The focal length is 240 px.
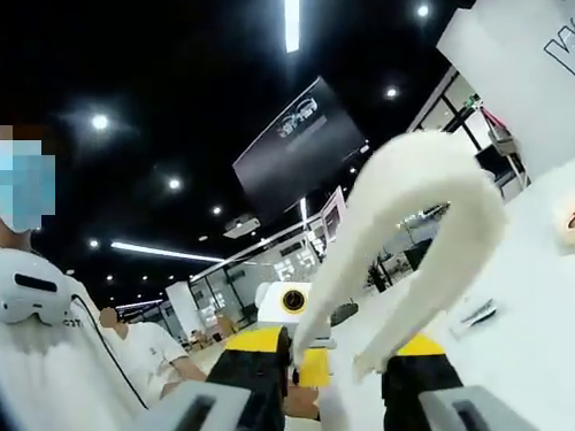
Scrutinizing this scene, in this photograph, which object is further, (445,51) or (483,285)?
(445,51)

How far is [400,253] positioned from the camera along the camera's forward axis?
404.2 cm

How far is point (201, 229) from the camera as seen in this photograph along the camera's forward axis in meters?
5.015

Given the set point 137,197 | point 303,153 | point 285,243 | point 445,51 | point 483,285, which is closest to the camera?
point 483,285

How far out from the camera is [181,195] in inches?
148.10

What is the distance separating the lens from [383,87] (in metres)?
3.136

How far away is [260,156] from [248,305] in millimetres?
4627

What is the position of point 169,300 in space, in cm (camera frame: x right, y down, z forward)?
(-291.9, 198.0, 511.0)

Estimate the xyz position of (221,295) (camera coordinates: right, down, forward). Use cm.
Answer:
(-154.0, 178.0, 513.3)

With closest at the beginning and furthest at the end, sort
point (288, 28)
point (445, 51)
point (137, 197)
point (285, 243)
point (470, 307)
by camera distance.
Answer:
point (470, 307) → point (288, 28) → point (445, 51) → point (137, 197) → point (285, 243)

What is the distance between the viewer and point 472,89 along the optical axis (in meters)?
2.353

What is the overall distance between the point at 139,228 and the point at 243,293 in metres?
2.612

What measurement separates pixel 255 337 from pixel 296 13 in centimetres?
203.6

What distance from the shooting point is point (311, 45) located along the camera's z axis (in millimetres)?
2168

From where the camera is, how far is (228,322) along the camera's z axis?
4900 millimetres

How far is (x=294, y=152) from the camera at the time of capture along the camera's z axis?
36.66 inches

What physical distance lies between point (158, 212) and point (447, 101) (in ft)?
16.946

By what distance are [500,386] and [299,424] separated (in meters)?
0.225

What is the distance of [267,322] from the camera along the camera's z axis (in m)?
0.241

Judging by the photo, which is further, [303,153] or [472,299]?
[303,153]

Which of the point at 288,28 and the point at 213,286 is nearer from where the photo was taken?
the point at 288,28

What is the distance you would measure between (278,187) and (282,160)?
0.379 ft

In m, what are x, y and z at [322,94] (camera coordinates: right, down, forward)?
(0.115, -0.451, 0.817)
